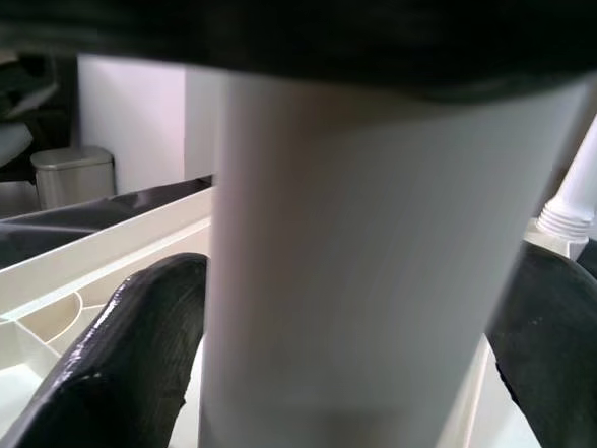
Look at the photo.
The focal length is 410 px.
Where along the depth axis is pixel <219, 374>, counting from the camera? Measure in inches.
2.7 in or so.
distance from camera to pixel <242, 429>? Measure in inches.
Estimated at 2.7 in.
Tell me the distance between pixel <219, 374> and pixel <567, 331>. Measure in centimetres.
About 5.6 cm apart.
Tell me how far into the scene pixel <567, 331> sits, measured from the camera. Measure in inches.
I'd say 2.6 in.
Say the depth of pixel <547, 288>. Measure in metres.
About 0.071 m.
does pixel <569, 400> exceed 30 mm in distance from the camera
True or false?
True
